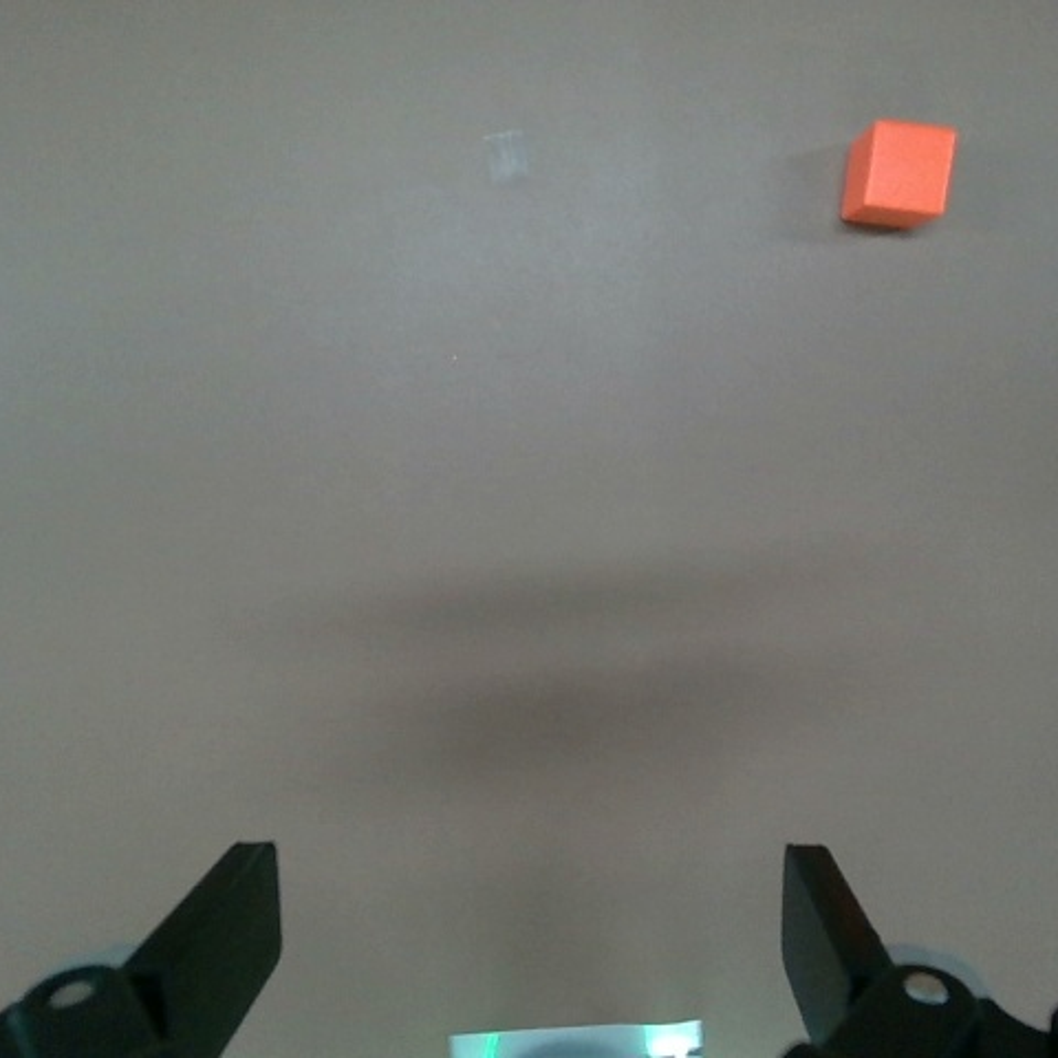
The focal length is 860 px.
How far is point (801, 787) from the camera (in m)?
0.63
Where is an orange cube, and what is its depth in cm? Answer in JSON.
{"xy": [902, 159], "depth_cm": 50.9}
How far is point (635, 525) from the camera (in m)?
0.59
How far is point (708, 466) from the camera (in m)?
0.58
